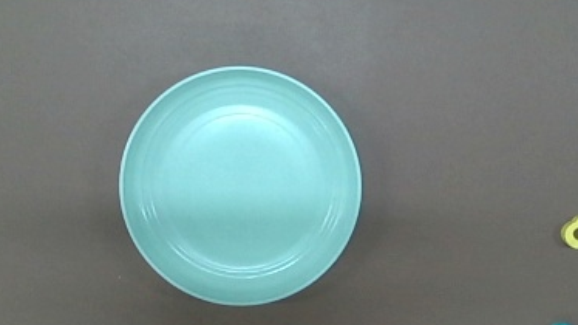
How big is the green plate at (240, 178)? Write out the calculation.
Physical size: about 19.8 cm
Opposite edges: (155, 101), (325, 272)
Size in the image = sqrt((325 - 155)^2 + (272 - 101)^2) = 241 px
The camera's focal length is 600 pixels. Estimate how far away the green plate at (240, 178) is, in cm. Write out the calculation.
Distance from the camera = focal length * physical size / size in the image = 600 * 19.8 / 241 = 49.3 cm
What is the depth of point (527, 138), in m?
0.512
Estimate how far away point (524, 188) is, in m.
0.518
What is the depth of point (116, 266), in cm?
52.4
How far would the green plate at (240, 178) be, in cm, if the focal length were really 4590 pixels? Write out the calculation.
Distance from the camera = focal length * physical size / size in the image = 4590 * 19.8 / 241 = 377.1 cm
